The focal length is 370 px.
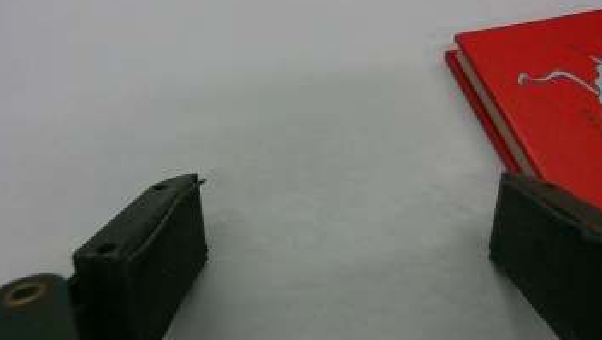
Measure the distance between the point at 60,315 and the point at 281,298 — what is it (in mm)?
52

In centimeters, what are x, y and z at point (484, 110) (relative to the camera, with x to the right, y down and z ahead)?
(6.0, -1.9, 11.7)

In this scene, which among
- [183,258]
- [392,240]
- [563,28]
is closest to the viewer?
[183,258]

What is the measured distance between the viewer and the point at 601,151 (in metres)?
0.098

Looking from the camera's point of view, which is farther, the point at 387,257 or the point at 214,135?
the point at 214,135

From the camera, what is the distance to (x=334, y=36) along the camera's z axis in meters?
0.141

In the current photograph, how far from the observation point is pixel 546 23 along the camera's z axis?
12.3cm

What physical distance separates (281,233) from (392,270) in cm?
3.2

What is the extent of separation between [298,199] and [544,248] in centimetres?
6.3

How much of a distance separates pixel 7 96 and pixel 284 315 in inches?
4.81

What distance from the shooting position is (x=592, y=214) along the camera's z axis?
0.064m

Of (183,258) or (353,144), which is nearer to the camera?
(183,258)

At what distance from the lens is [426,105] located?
12.4 centimetres

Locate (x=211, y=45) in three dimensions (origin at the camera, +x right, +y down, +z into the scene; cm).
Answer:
(-3.4, -4.7, 14.1)

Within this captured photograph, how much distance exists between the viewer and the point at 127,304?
0.203ft

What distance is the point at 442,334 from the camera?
0.090 metres

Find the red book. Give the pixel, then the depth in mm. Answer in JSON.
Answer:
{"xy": [589, 108], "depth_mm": 105}

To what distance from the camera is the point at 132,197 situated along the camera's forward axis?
112 mm
